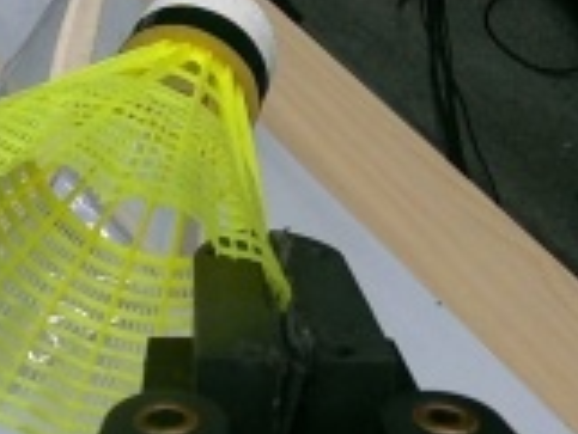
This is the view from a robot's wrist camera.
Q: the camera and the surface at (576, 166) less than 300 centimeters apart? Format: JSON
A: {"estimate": true}
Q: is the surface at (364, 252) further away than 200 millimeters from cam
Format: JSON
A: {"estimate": true}
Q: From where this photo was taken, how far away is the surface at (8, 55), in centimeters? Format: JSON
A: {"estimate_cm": 42.7}
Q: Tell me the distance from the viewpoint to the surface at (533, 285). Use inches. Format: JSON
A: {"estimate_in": 17.6}
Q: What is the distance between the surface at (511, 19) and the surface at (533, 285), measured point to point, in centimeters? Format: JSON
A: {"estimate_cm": 134.1}
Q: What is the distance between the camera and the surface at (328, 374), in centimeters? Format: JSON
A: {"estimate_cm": 7.8}
